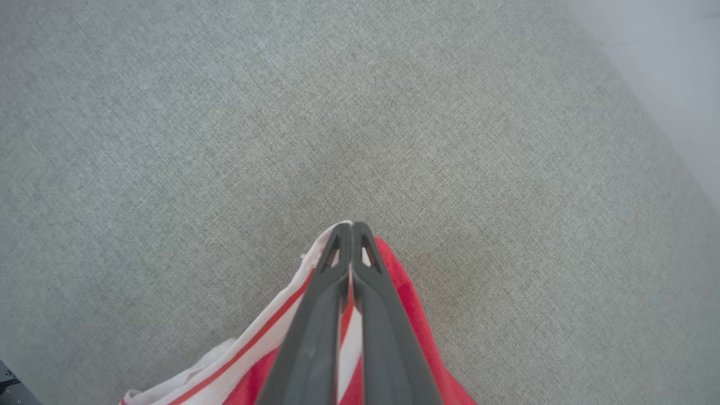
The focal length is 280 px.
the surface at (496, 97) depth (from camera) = 17.7 centimeters
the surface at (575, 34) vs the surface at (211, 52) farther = the surface at (575, 34)
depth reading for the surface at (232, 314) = 15.8 centimeters
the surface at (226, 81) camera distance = 15.4 centimeters
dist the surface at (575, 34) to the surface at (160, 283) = 32.7 centimeters
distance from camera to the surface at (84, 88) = 14.9 centimeters
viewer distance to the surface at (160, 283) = 15.6 centimeters
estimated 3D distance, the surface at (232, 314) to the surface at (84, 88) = 15.5 centimeters
